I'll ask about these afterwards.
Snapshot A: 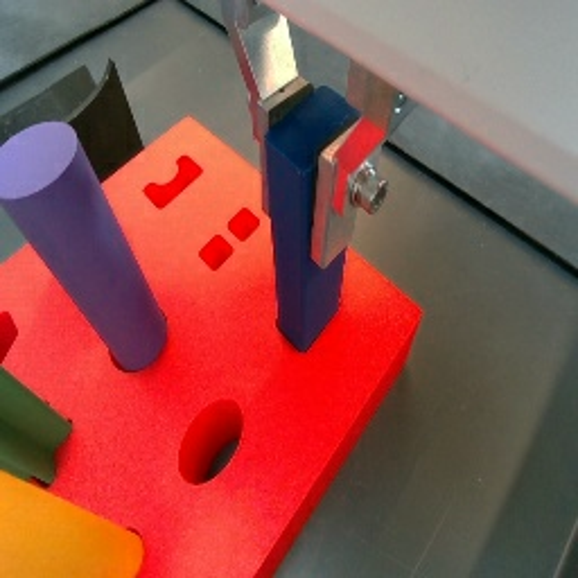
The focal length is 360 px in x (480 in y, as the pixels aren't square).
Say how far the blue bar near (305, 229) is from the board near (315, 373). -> 7.6 centimetres
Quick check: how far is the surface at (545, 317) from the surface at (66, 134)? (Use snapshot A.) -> 29.5 centimetres
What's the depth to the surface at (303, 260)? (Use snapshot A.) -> 14.6 centimetres
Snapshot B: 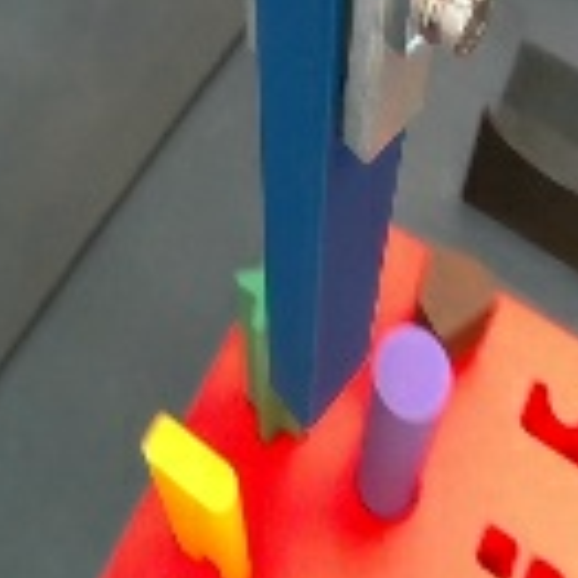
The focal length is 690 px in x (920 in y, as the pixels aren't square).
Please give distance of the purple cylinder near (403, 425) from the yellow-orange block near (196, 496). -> 8.7 centimetres
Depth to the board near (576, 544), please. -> 36.6 centimetres
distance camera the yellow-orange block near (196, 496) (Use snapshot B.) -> 27.4 centimetres
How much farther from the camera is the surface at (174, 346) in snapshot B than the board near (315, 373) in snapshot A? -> 27.4 centimetres
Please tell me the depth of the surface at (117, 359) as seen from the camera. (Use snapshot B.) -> 46.1 centimetres
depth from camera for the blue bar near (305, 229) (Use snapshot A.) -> 13.5 centimetres
